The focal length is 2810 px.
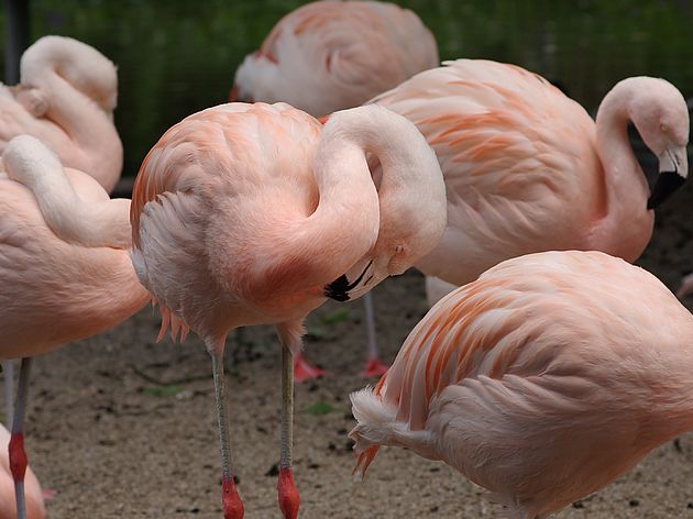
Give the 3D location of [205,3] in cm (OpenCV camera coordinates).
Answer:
(-170, -308, 3397)

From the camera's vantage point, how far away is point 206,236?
6134mm

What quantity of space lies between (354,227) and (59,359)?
6317mm

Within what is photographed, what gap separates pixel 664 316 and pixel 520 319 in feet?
1.00

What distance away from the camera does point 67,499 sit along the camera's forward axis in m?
8.96

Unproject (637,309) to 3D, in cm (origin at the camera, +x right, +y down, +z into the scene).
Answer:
(58, 10, 561)

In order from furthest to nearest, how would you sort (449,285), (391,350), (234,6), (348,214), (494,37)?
(234,6), (494,37), (391,350), (449,285), (348,214)

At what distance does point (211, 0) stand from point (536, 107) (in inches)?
1035

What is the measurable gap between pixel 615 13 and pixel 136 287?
24.8m

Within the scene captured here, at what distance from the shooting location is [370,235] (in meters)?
5.56

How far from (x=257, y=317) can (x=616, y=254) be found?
1.92m

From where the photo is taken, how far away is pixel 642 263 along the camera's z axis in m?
13.5

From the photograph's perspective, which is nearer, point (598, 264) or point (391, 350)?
point (598, 264)

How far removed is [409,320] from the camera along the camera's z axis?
1232 cm

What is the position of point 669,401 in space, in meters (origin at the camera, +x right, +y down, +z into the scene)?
(0.64, 0.28, 5.54)

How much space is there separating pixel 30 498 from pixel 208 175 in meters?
2.23

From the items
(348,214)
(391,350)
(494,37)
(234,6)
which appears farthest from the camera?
(234,6)

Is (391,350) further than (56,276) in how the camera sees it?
Yes

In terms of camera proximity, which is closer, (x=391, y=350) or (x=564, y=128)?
(x=564, y=128)

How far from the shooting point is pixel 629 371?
18.0 feet

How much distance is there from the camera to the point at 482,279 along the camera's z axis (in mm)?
6198

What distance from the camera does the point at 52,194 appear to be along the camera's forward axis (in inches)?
286

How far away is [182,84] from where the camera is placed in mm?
22546
